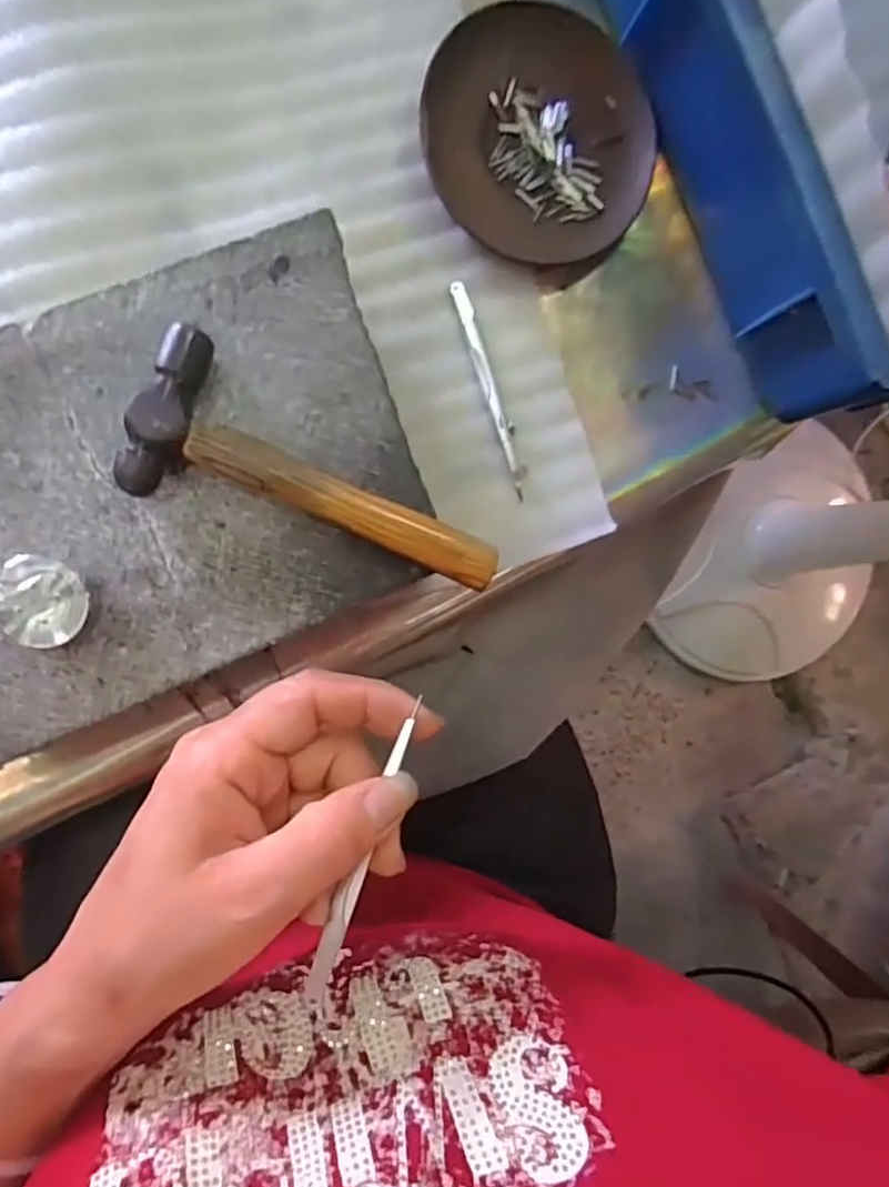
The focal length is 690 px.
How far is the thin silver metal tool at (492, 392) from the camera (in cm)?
34.8
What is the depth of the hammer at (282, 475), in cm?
27.4
